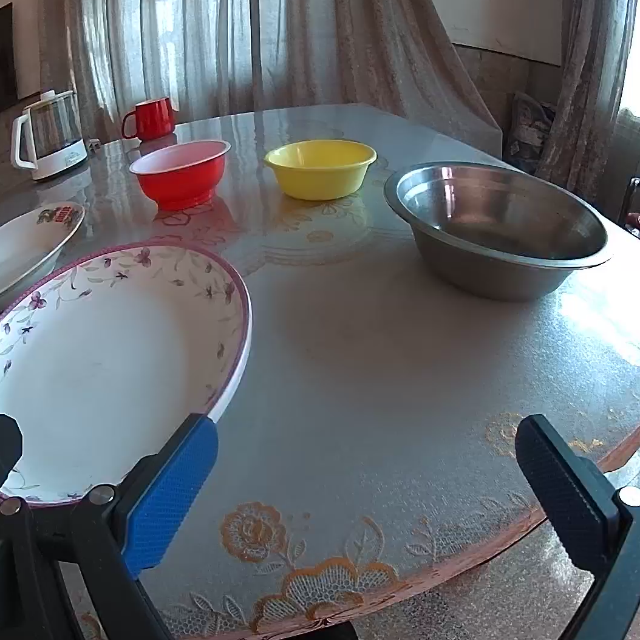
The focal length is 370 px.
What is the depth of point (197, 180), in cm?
33.5
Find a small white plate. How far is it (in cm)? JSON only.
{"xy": [47, 229], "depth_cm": 28.9}
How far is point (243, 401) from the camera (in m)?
0.177
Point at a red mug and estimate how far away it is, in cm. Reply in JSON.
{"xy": [155, 114], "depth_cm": 62.4}
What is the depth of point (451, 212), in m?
0.313
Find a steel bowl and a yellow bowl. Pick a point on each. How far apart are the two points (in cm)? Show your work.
Steel bowl: at (500, 232), depth ≈ 31.6 cm
Yellow bowl: at (311, 169), depth ≈ 32.7 cm
Difference across the image ≈ 18.1 cm
Depth difference = 32.7 − 31.6 = 1.1 cm
Distance = √(difference across the image² + depth difference²) = √(18.1² + 1.1²) = 18.1 cm
